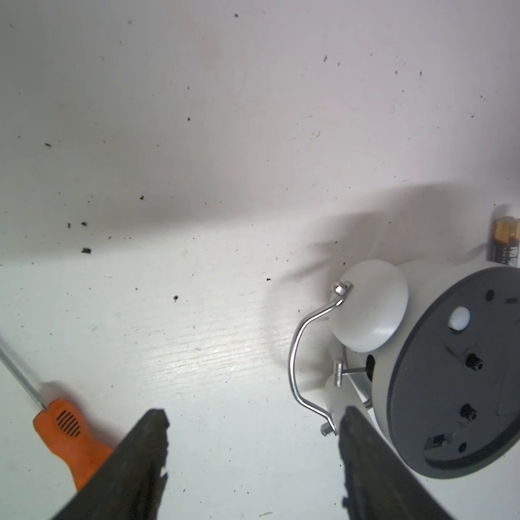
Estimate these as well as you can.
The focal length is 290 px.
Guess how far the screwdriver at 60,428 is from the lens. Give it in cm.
14.8 cm
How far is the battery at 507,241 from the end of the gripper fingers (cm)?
21.0 cm
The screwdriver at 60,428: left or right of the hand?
left
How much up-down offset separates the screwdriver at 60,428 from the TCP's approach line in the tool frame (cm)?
down: 5.2 cm
